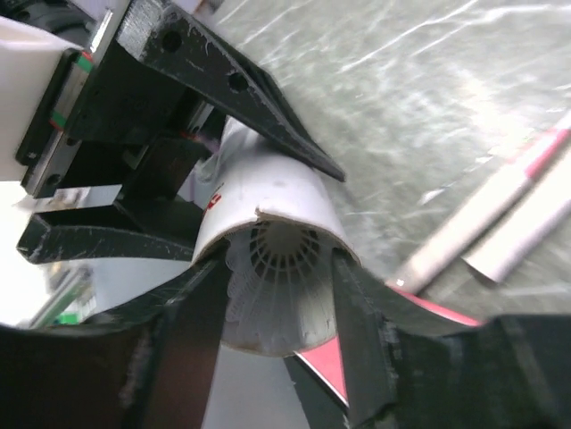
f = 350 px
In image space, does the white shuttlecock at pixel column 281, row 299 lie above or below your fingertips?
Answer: below
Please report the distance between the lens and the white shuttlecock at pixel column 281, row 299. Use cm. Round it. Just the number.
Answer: 16
